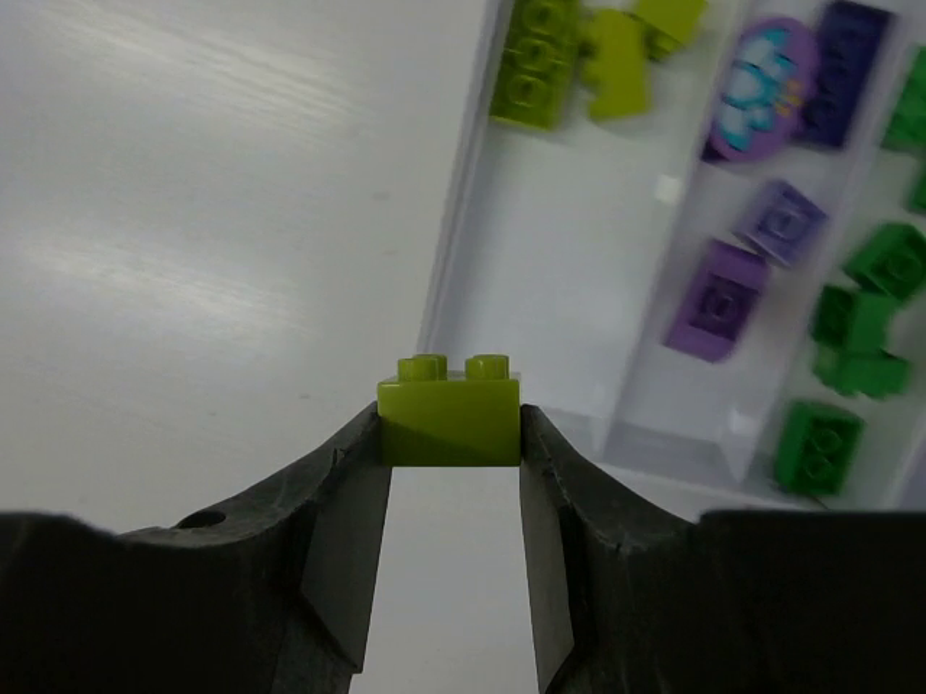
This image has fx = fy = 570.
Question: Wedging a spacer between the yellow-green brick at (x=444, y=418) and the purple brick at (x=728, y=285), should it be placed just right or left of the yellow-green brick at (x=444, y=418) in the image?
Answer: right

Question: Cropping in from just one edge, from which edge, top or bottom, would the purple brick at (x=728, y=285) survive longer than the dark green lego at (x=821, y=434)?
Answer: bottom

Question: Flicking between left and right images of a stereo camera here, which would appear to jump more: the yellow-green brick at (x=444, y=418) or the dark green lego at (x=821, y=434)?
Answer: the yellow-green brick

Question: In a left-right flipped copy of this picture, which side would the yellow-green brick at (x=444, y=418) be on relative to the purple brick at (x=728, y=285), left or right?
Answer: right

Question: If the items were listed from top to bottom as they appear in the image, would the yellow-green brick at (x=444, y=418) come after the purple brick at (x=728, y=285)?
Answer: yes

